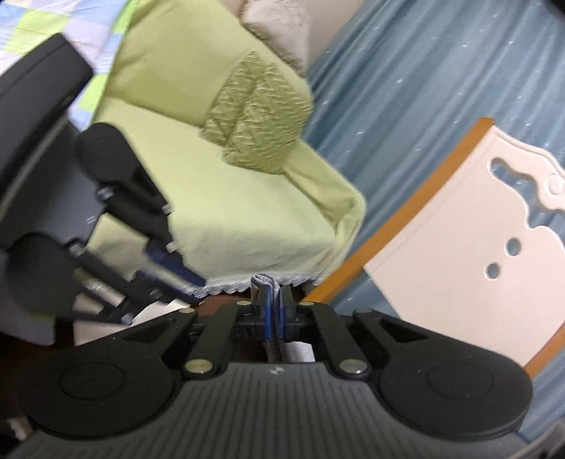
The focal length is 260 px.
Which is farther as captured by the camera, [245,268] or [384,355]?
[245,268]

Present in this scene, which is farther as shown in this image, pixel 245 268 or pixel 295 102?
pixel 295 102

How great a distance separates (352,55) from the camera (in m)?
1.178

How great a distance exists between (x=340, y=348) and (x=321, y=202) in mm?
1050

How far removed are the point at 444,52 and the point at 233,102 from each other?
45.22 inches

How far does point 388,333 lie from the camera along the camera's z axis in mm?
70

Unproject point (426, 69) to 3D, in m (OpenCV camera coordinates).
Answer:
(0.778, -0.827, 1.013)

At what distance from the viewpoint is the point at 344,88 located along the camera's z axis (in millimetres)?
1239

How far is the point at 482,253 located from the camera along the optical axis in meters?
0.351

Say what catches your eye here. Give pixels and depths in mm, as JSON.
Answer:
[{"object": "light green cover", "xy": [247, 219], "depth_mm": 699}, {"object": "blue curtain", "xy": [406, 88], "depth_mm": 1078}, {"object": "zigzag-patterned green cushion", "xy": [257, 116], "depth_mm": 836}]

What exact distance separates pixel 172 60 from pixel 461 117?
1.215 metres

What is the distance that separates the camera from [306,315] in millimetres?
100

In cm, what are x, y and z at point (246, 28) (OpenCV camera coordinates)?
(-10.9, -79.1, 82.2)

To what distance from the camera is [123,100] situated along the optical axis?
681mm

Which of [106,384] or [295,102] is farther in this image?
[295,102]

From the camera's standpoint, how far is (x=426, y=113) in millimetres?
1022

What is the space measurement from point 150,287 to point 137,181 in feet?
0.242

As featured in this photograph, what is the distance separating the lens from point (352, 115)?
4.036ft
